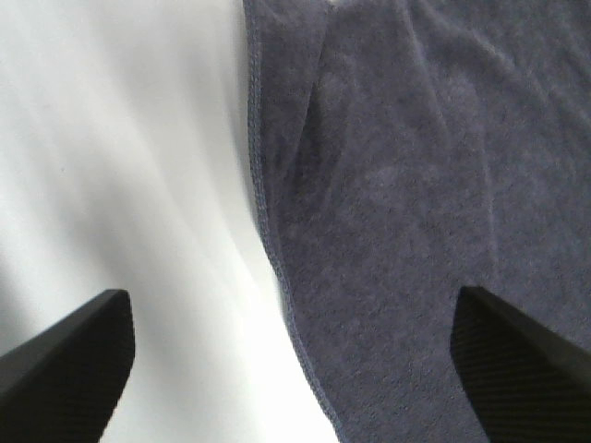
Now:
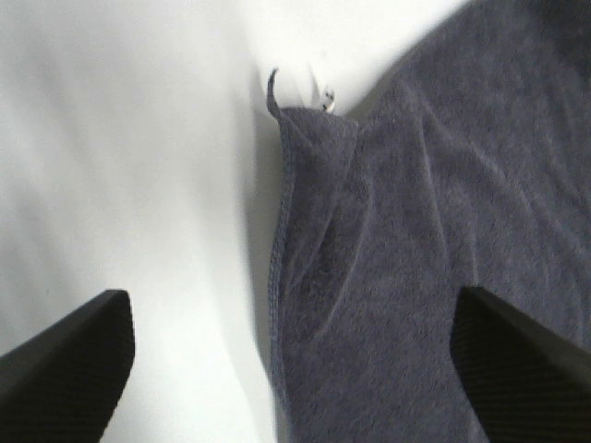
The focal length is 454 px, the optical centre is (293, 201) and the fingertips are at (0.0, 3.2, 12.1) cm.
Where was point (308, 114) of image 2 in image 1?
out of view
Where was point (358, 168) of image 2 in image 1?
[336, 47]
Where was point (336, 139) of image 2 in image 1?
[305, 12]
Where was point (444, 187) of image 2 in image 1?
[444, 77]
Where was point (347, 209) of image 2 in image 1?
[329, 91]
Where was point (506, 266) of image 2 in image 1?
[523, 159]
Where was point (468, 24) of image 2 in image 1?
out of view
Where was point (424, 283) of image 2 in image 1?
[427, 175]
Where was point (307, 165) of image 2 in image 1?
[274, 36]
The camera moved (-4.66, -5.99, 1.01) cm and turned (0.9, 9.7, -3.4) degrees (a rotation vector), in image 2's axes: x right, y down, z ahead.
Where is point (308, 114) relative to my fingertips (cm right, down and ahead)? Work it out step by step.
Match in image 1: out of view, so can't triangulate
Depth by eye ≈ 21.1 cm
Right of the camera = (x − centre x) × depth / focal length = (308 − 293) × 21.1 / 454 = 0.7 cm
Down from the camera = (y − centre y) × depth / focal length = (114 − 201) × 21.1 / 454 = -4.0 cm
Offset = (right, down, depth) − fingertips = (0.7, -4.0, 21.1) − (0.0, 3.2, 12.1) = (0.7, -7.2, 9.0) cm
Would closing now pinch that exact spot? no
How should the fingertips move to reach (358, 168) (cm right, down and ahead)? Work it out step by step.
Match in image 1: (336, 47)
Lens distortion: small
Without the rotation = (336, 47) rotated by (-0.9, -9.7, 3.4) degrees = (268, 56)
Shift in y = 56 − 168 = -112 px
Pixels from centre = 56 − 201 = -145 px
Depth = (focal length × move down − pixels from centre × move ahead) / shift = (454 × (-5.99) − (-145) × 1.01) / (-112) = (-2719.46 − (-146.45)) / (-112) = -2573.01 / (-112) = 23.0 cm
Right of the camera = (x − centre x) × depth / focal length = (358 − 293) × 23.0 / 454 = 3.3 cm
Down from the camera = (y − centre y) × depth / focal length = (168 − 201) × 23.0 / 454 = -1.7 cm
Offset = (right, down, depth) − fingertips = (3.3, -1.7, 23.0) − (0.0, 3.2, 12.1) = (3.3, -4.9, 10.9) cm
Would closing now pinch that exact spot? no
